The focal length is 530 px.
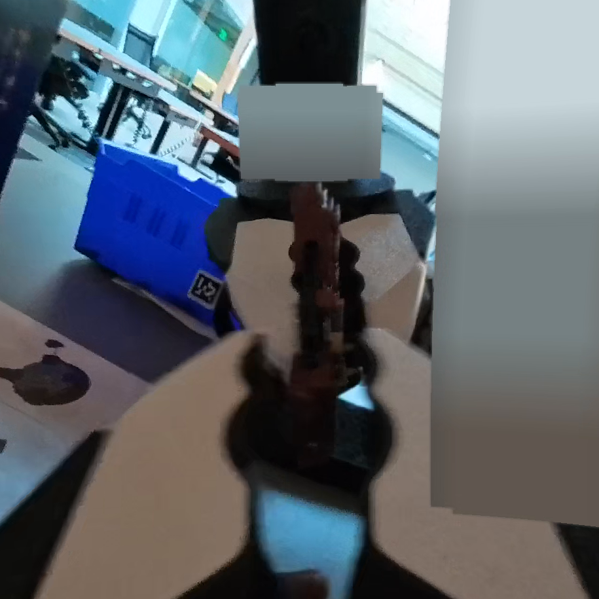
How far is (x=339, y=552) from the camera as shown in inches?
11.79

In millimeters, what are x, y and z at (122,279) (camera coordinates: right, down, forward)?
(-171, -13, 524)

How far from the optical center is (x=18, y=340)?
336mm

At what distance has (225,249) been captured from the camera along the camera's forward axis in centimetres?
19.9

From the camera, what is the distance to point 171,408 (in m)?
0.098

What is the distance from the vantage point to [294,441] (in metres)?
0.136

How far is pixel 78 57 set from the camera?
10.807 ft

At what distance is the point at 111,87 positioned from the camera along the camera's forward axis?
12.917 ft

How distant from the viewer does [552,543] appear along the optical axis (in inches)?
2.69

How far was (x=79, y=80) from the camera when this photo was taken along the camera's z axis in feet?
12.357
